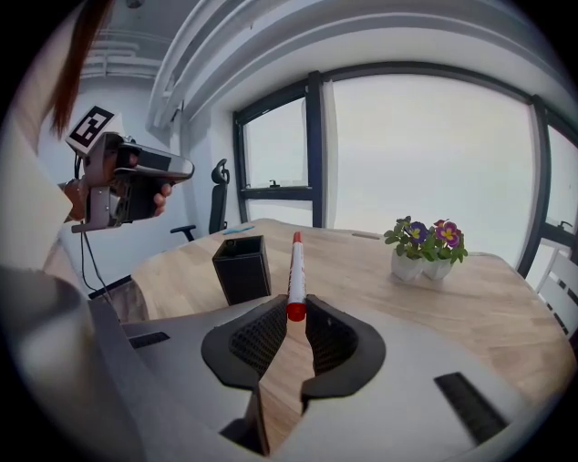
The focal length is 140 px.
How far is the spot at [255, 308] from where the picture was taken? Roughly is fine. Around 83 mm.
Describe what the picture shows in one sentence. A gripper holds a red and white marker over a wooden table with a black open-topped box and potted flowers, while someone on the left holds another handheld device.
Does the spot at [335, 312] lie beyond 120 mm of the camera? No
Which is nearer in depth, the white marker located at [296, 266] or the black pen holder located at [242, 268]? The closer one is the white marker.
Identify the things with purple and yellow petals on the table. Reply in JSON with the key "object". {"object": "flowers"}
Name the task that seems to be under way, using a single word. Tidying
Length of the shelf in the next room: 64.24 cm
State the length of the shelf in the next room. 64.24 cm
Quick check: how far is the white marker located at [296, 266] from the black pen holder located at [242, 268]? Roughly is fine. Around 127 mm.
